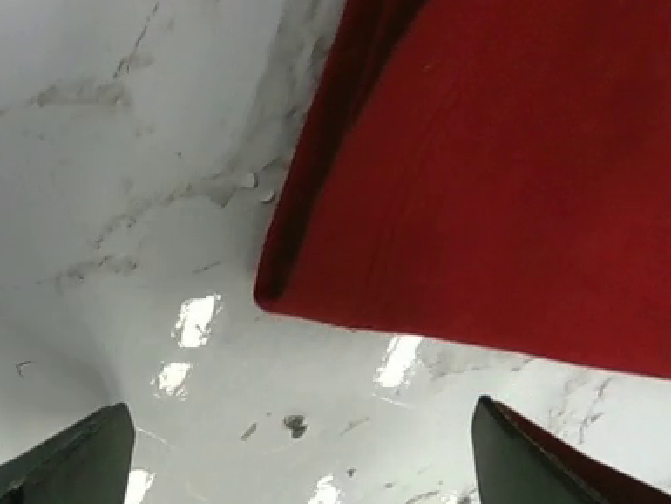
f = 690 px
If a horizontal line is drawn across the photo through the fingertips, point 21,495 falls below it.
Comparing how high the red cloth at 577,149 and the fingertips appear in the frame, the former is higher.
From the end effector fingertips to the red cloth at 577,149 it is 8.6 centimetres.
